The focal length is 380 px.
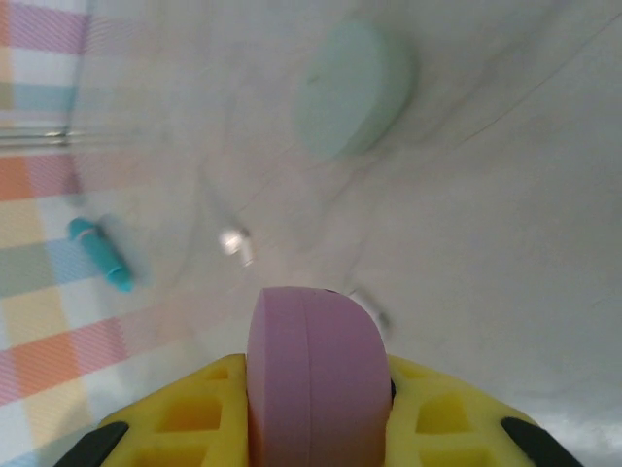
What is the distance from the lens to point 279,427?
0.062m

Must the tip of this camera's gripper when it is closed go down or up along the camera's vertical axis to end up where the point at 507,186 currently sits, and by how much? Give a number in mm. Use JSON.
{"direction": "up", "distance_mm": 52}

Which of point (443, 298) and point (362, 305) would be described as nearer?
point (443, 298)

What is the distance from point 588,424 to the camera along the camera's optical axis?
128 mm

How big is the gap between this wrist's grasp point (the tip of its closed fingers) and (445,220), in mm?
92

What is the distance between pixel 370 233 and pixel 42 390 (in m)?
0.739

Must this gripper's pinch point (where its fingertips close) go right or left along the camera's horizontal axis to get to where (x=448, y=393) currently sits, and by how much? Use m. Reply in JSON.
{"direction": "right", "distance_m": 0.025}

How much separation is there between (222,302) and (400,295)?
0.197m

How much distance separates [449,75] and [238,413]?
0.442ft

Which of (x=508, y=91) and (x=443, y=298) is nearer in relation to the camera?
(x=508, y=91)

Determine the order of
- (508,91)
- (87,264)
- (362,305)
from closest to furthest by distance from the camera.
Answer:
1. (508,91)
2. (362,305)
3. (87,264)

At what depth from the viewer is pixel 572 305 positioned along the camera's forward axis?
0.409 feet

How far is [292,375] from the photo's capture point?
64 millimetres

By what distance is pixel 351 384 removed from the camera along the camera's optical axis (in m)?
0.066

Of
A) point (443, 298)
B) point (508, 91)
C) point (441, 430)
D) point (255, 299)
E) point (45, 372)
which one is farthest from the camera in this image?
point (45, 372)

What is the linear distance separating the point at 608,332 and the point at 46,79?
76.2 centimetres

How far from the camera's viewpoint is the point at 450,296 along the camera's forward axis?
0.159m

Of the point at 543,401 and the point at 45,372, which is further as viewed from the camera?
the point at 45,372

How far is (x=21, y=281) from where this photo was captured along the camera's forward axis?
0.686 meters

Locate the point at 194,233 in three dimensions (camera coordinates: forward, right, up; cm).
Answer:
(35.1, -10.2, 0.1)

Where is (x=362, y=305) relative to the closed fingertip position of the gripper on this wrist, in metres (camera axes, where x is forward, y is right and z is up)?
(0.106, 0.028, -0.001)

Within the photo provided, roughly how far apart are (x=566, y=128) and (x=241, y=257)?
223 millimetres

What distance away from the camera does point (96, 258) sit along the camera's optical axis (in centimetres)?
58.1

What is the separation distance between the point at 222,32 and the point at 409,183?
0.573ft

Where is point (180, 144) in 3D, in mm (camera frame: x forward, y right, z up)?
(338, -112, 80)

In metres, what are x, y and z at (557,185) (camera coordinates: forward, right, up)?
(0.122, 0.081, 0.016)

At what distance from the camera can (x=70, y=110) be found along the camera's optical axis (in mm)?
710
